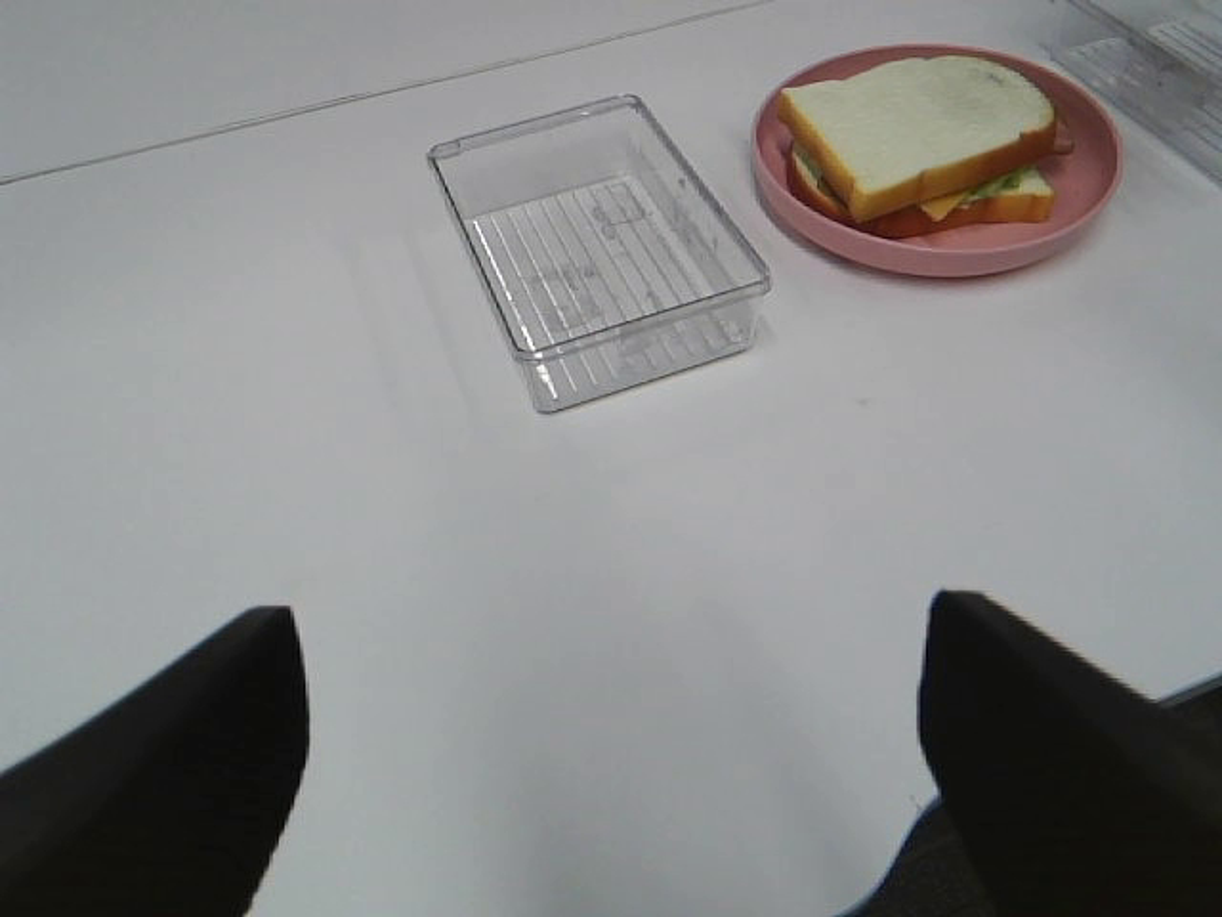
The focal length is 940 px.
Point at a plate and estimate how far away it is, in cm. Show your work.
Position in the image: (1083, 176)
Opposite edges: (753, 160), (1119, 160)
Span in the image = 1119 - 753 = 366 px
Real span ≈ 20.4 cm
Depth = focal length · real span / span in the image = 940 · 20.4 / 366 = 52.4 cm
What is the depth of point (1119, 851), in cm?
8.0
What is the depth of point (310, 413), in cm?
48.7
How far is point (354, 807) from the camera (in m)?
0.354
